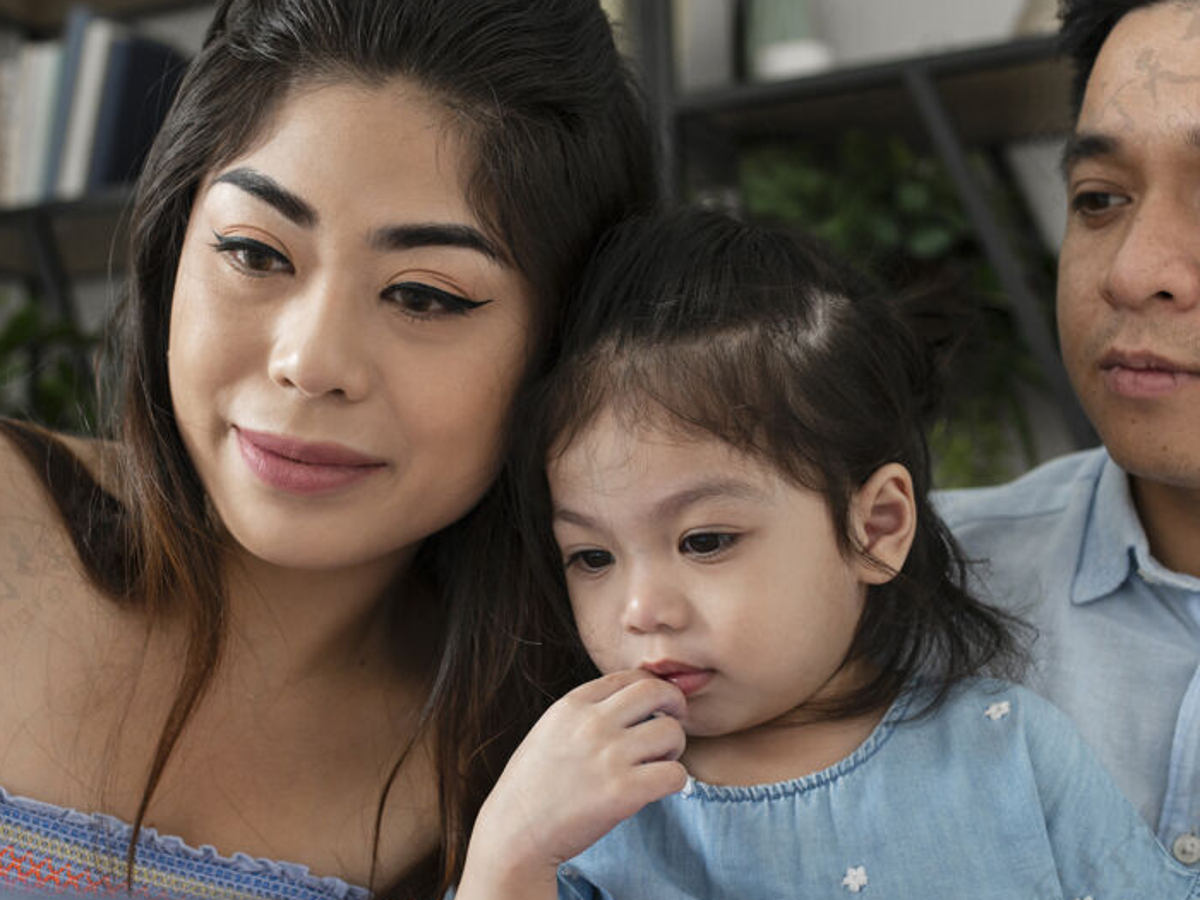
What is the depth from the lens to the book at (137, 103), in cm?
271.9
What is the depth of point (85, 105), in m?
2.72
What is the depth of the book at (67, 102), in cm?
275.4
